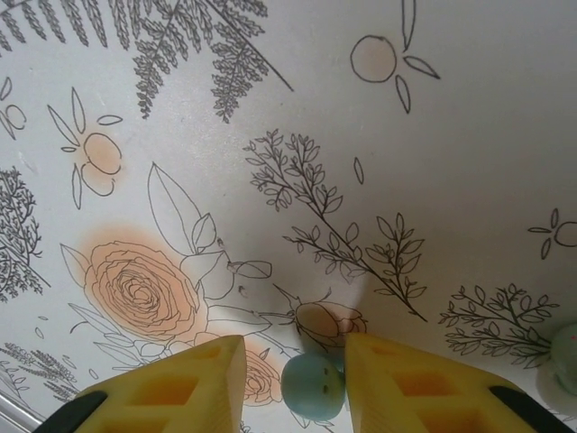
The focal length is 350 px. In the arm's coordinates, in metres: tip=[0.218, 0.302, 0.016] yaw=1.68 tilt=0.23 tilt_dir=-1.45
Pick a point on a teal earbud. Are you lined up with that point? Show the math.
Teal earbud: pixel (313, 387)
Spot straight below the gripper: (300, 334)
Offset right in the picture ≈ 0.005 m
Offset up in the picture ≈ -0.008 m
Picture right, in the arm's axes = (cos(yaw), sin(yaw)) = (cos(1.68), sin(1.68)) = (-0.109, 0.994)
Picture up, in the arm's axes = (-sin(yaw), cos(yaw)) = (-0.994, -0.109)
Move = offset right · picture right + offset up · picture up = 0.005 · (-0.109, 0.994) + (-0.008) · (-0.994, -0.109) = (0.007, 0.006) m
Target = tip + move = (0.218, 0.302) + (0.007, 0.006) = (0.225, 0.308) m
Length of the move = √(0.007² + 0.006²) = 0.009 m
Lined up (within 0.02 m)? 0.009 < 0.02, so yes
